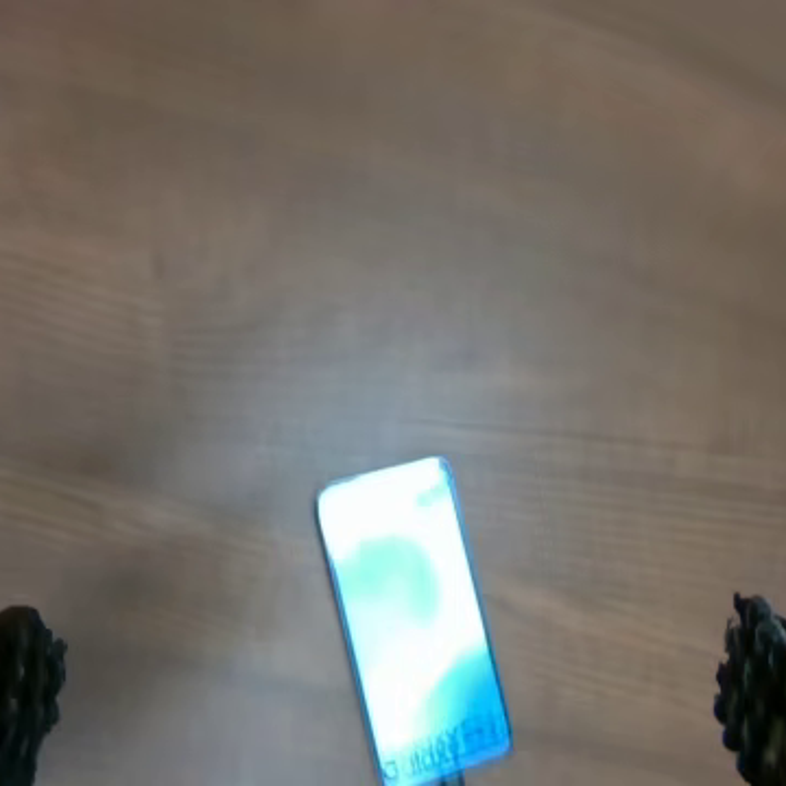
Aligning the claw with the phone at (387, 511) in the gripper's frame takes 0.005 meters to the left and 0.152 meters down.
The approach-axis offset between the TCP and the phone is 0.244 meters.
